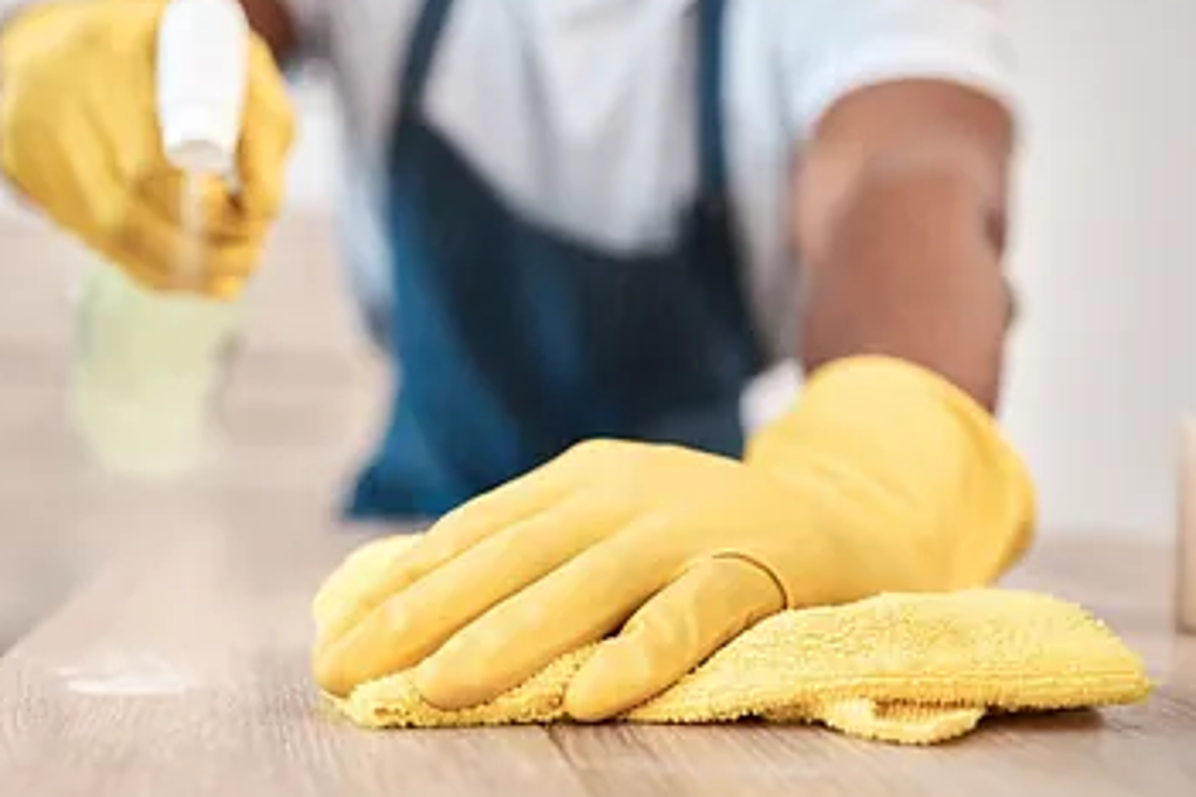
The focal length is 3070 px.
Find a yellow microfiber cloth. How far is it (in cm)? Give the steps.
Location: (836, 672)
Endpoints: (339, 699), (1136, 659)
Apparent span = √((1136 − 339)² + (699 − 659)²) = 798 px
True span ≈ 27.5 cm
Depth = focal length × true span ÷ apparent span = 3070 × 27.5 ÷ 798 = 105.8 cm
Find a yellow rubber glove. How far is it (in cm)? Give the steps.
Location: (690, 543)
Endpoints: (315, 659), (1010, 454)
Apparent span = √((1010 − 315)² + (659 − 454)²) = 725 px
True span ≈ 26.4 cm
Depth = focal length × true span ÷ apparent span = 3070 × 26.4 ÷ 725 = 111.8 cm
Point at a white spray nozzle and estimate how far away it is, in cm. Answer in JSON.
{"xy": [202, 80], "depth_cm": 123.6}
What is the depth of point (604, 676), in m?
1.054
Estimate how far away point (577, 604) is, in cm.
107.8
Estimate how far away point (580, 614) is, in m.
1.078
